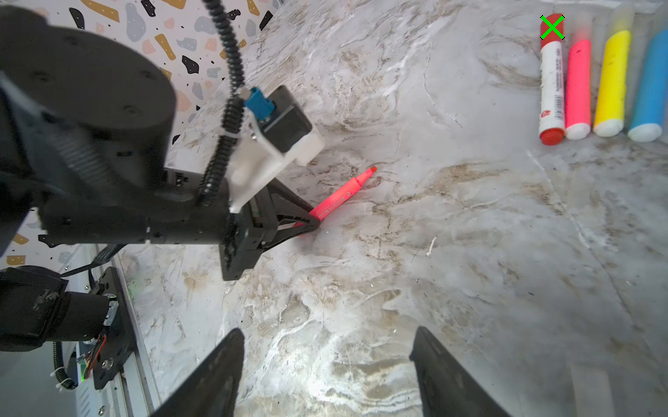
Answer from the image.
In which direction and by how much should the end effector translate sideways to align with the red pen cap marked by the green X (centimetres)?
22.9 cm to the right
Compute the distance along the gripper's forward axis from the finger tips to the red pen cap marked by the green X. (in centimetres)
22.5 cm
